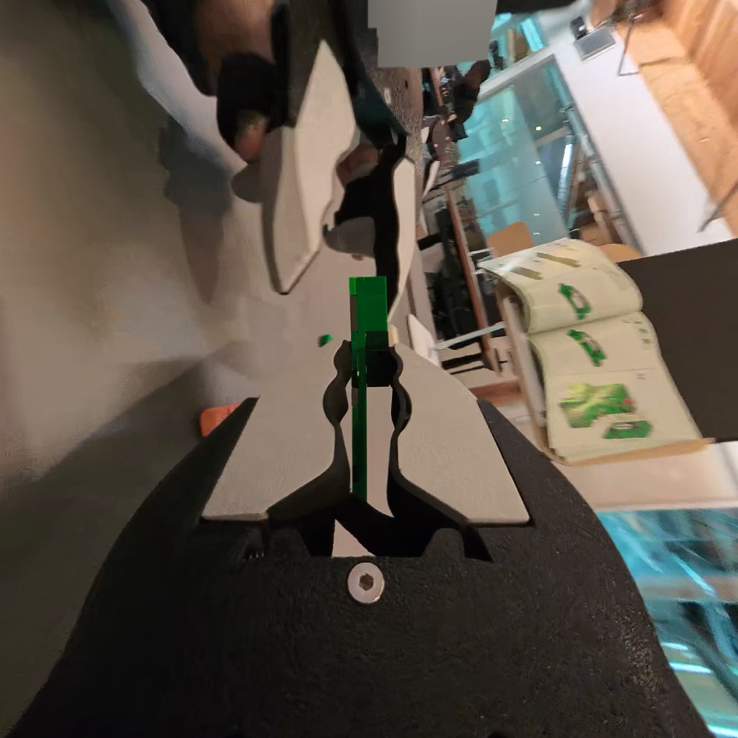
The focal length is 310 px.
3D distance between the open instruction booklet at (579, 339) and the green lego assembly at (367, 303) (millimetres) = 453
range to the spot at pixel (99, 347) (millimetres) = 115
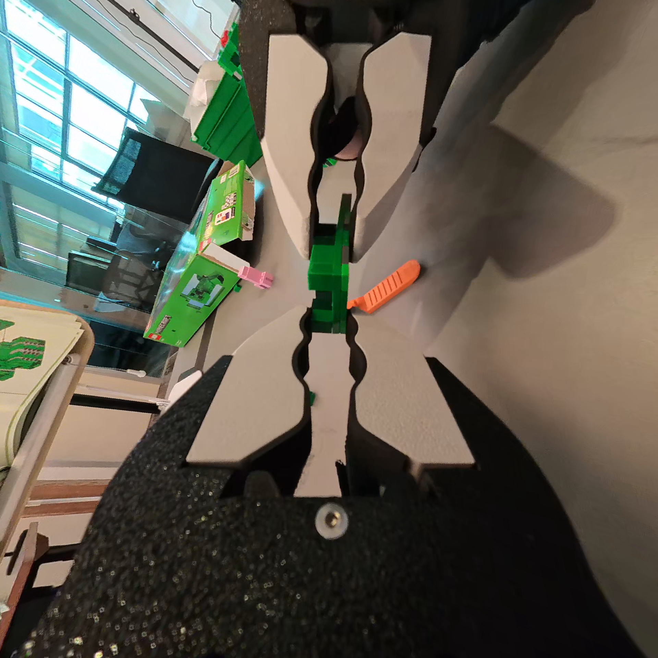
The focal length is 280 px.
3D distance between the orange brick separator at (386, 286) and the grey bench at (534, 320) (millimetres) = 94
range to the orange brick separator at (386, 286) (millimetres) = 202
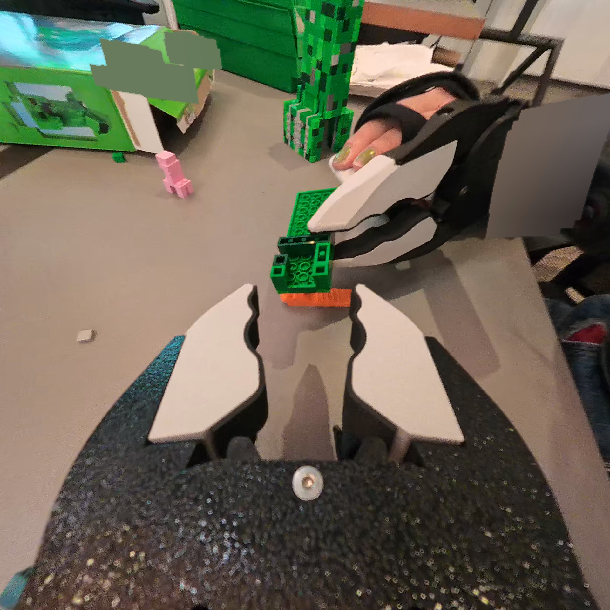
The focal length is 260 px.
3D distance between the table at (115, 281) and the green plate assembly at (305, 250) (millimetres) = 170
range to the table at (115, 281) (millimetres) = 214
